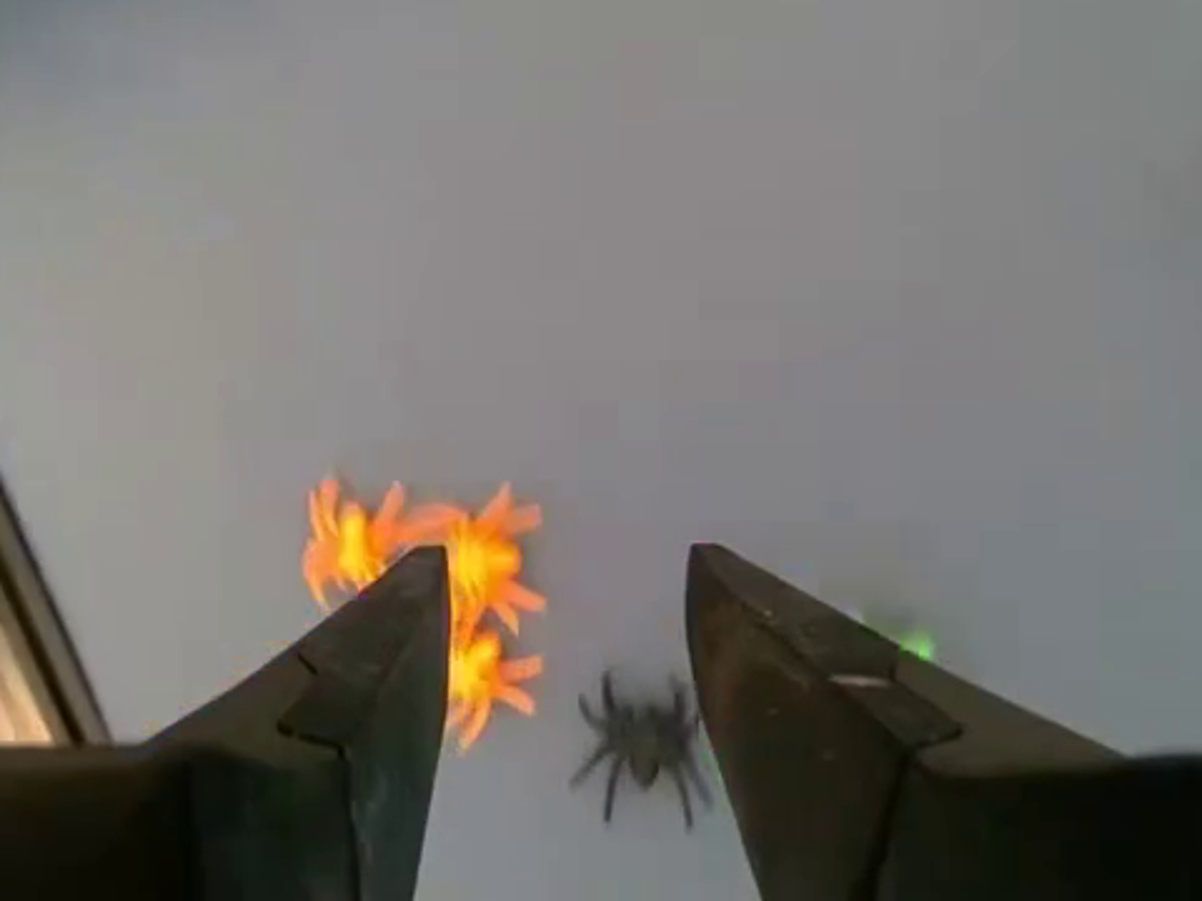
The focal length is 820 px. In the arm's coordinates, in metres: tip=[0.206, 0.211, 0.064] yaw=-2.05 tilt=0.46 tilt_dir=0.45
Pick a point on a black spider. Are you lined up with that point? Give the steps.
Black spider: pixel (642, 734)
Spot straight below the gripper: (668, 508)
Error right in the image ~ -0.005 m
Error up in the image ~ -0.051 m
Image right, in the arm's axes = (cos(yaw), sin(yaw)) = (cos(-2.05), sin(-2.05)) = (-0.461, -0.887)
Image up, in the arm's axes = (-sin(yaw), cos(yaw)) = (0.887, -0.461)
Move = error right * image right + error up * image up = -0.005 * (-0.461, -0.887) + (-0.051) * (0.887, -0.461) = (-0.043, 0.028) m
New position = tip + move = (0.206, 0.211) + (-0.043, 0.028) = (0.163, 0.239) m
Distance to move = sqrt((-0.043)**2 + 0.028**2) = 0.051 m
Lined up (within 0.02 m)? 0.051 >= 0.02, so no
